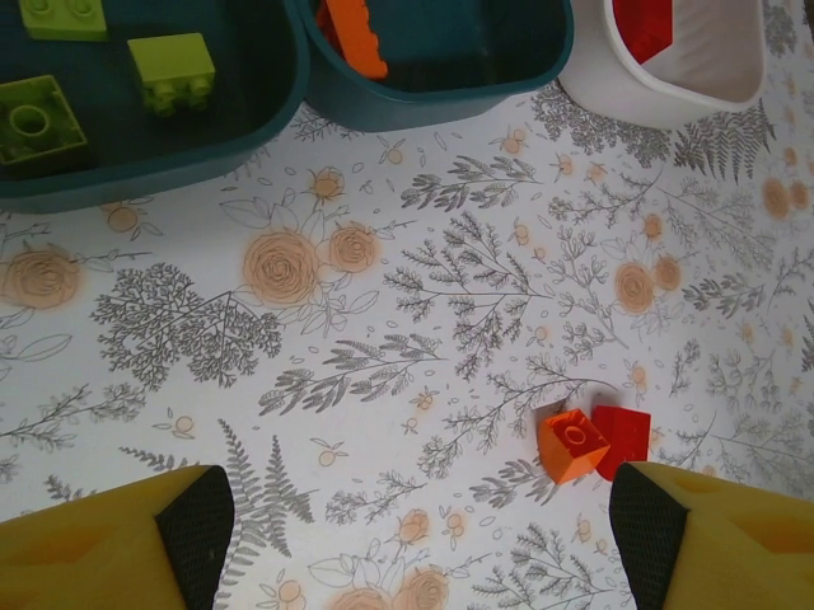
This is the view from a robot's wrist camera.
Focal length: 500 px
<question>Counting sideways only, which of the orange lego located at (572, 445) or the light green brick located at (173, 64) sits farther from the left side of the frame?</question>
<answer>The orange lego.</answer>
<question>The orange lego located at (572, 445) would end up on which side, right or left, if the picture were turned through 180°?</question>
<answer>Left.</answer>
